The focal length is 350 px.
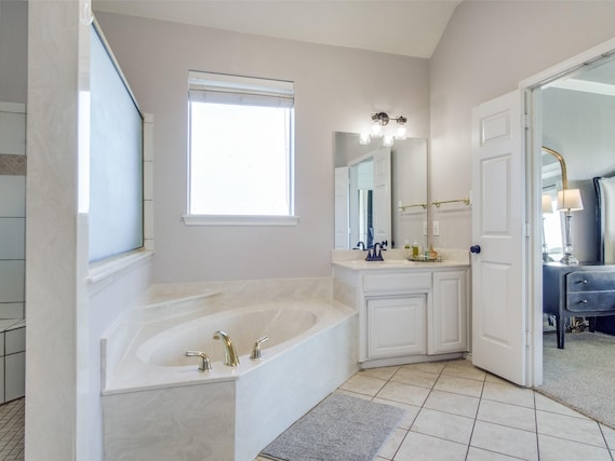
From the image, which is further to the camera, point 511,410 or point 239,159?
point 239,159

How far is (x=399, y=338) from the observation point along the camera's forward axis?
267 centimetres

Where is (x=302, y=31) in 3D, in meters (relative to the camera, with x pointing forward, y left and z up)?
(2.95, 0.04, 1.66)

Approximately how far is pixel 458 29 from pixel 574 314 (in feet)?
8.68

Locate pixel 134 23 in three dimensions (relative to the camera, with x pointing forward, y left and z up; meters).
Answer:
(2.72, 1.30, 1.57)

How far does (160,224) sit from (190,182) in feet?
1.30

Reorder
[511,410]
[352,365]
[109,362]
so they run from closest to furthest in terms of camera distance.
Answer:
[109,362] < [511,410] < [352,365]

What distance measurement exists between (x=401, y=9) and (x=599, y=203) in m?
2.81

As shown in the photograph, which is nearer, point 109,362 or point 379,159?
point 109,362

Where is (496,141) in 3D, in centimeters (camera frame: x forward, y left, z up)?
(246, -133, 62)

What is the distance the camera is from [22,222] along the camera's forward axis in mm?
2371

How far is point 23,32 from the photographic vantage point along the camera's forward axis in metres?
2.50

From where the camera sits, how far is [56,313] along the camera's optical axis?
1140mm

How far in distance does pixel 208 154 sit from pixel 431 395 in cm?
239

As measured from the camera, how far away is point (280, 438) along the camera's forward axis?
1744 millimetres

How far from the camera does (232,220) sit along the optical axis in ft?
9.50

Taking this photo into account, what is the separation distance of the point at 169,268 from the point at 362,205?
1683 mm

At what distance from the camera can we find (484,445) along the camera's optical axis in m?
1.68

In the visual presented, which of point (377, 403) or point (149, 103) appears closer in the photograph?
point (377, 403)

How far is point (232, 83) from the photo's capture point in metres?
2.91

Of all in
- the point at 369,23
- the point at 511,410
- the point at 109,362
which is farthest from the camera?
the point at 369,23

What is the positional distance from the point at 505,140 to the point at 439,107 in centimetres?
97

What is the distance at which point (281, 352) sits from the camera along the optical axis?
1805 mm
